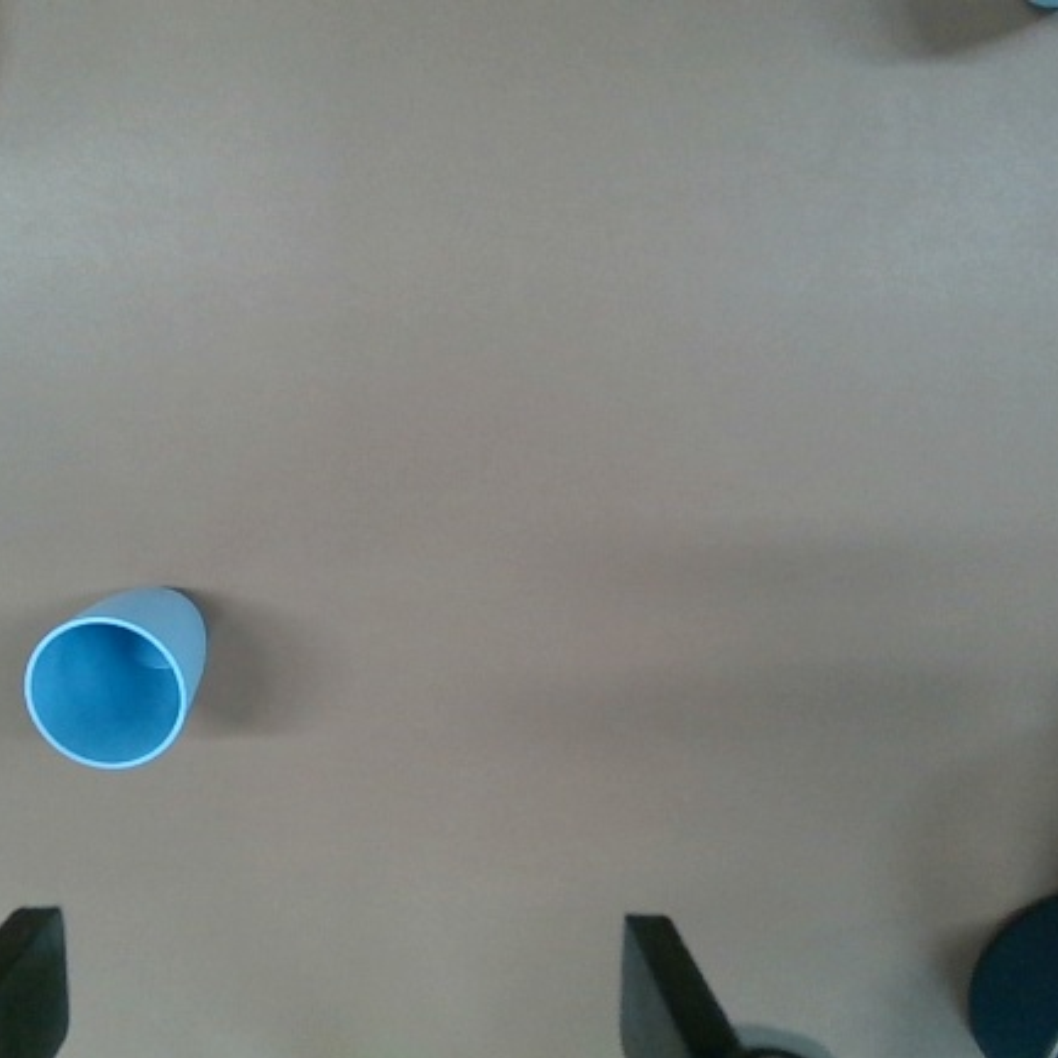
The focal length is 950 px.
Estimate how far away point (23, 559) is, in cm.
54.8
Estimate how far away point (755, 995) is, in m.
0.63
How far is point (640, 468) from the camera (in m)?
0.54
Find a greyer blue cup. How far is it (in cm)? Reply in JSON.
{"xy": [111, 679], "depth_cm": 53.5}
